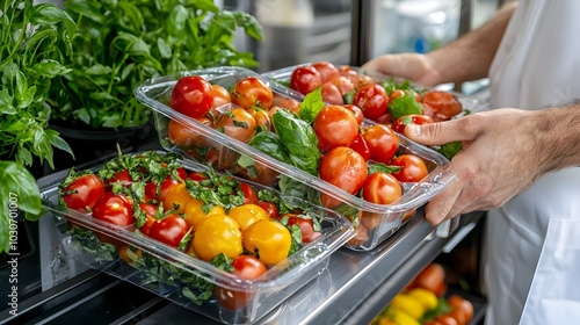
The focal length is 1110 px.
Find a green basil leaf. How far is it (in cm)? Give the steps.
Location: (312, 106)
Endpoints: (304, 120), (320, 87)
Apparent size = √((320 - 304)² + (120 - 87)²) = 37 px
Real size ≈ 3.1 cm
Distance from the camera = focal length · real size / apparent size = 1110 · 3.1 / 37 = 93.0 cm
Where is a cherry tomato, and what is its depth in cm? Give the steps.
Location: (241, 272)
Endpoints: (224, 308), (255, 258)
Apparent size = √((255 - 224)² + (308 - 258)²) = 59 px
Real size ≈ 4.2 cm
Distance from the camera = focal length · real size / apparent size = 1110 · 4.2 / 59 = 79.0 cm
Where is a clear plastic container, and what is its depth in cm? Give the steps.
Location: (275, 167)
Endpoints: (136, 95), (417, 209)
Apparent size = √((417 - 136)² + (209 - 95)²) = 303 px
Real size ≈ 25.1 cm
Distance from the camera = focal length · real size / apparent size = 1110 · 25.1 / 303 = 92.0 cm
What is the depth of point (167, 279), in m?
0.820
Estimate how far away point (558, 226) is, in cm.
108.4
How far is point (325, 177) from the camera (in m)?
0.897
